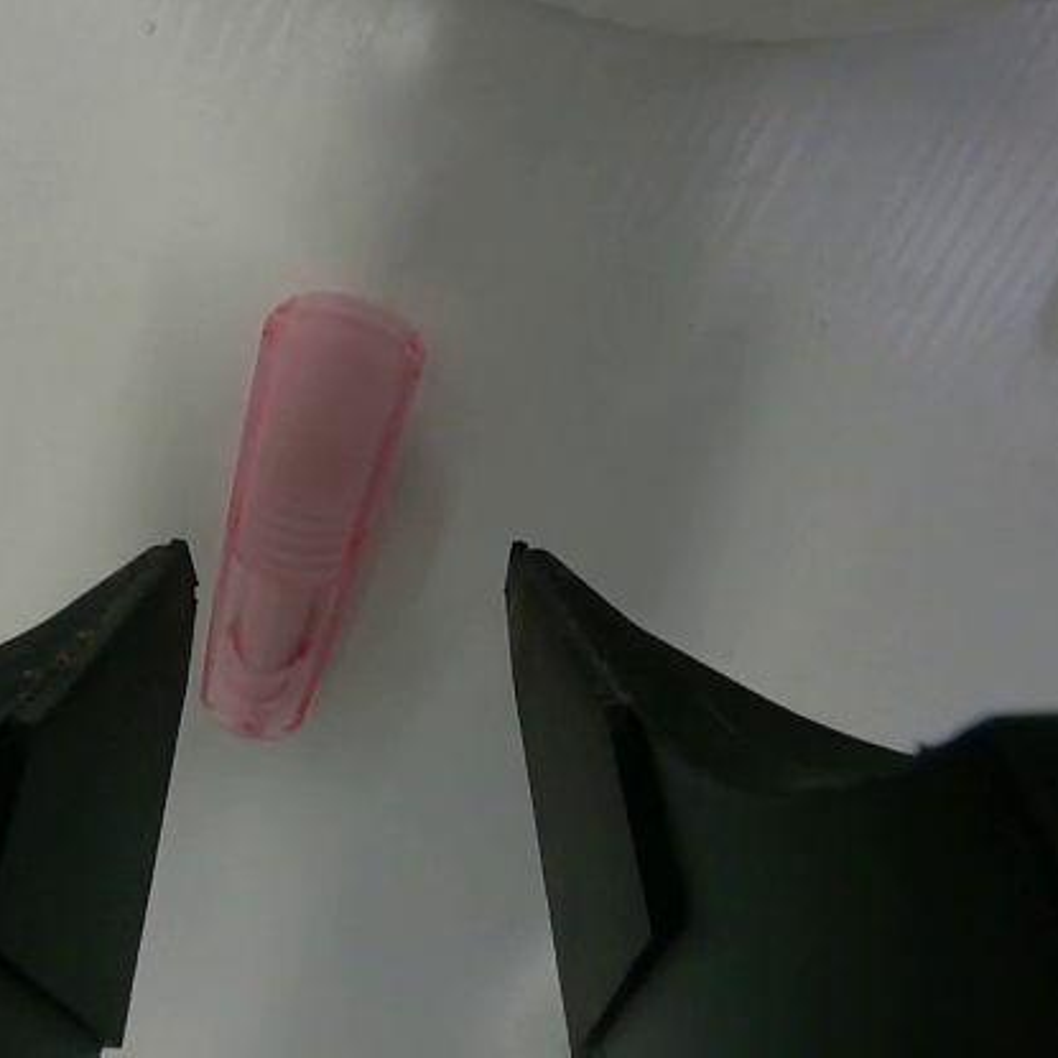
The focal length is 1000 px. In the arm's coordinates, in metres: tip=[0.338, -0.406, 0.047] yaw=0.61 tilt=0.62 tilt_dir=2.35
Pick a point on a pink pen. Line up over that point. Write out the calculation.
Pink pen: at (312, 511)
Where the gripper would land: (370, 515)
Gap right in the picture: about -0.010 m
Gap up in the picture: about 0.001 m
Picture right, in the arm's axes = (cos(yaw), sin(yaw)) = (cos(0.61), sin(0.61)) = (0.820, 0.573)
Picture up, in the arm's axes = (-sin(yaw), cos(yaw)) = (-0.573, 0.820)
Move = gap right * picture right + gap up * picture up = -0.010 * (0.820, 0.573) + 0.001 * (-0.573, 0.820) = (-0.009, -0.005) m
Target = tip + move = (0.338, -0.406) + (-0.009, -0.005) = (0.329, -0.411) m
Length of the move = sqrt((-0.009)^2 + (-0.005)^2) = 0.010 m
Lined up before the move (within 0.02 m)? 0.010 < 0.02, so yes
